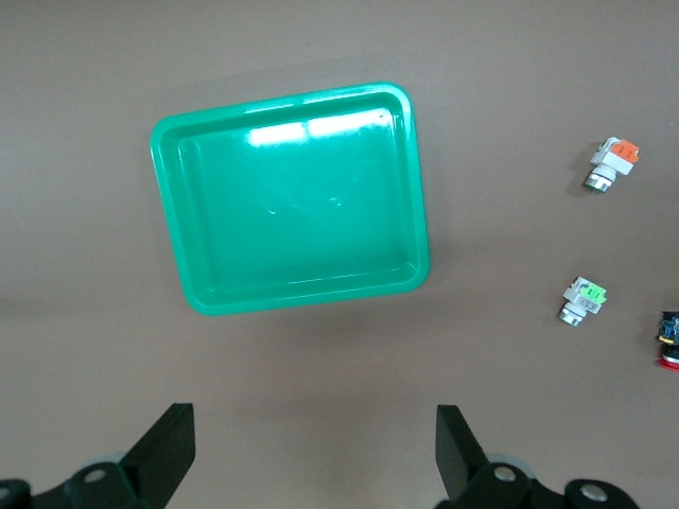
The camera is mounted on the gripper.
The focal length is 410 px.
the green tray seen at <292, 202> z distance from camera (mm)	551
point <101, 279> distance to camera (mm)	587
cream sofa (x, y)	Not visible
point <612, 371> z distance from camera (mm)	583
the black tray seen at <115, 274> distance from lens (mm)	Not found
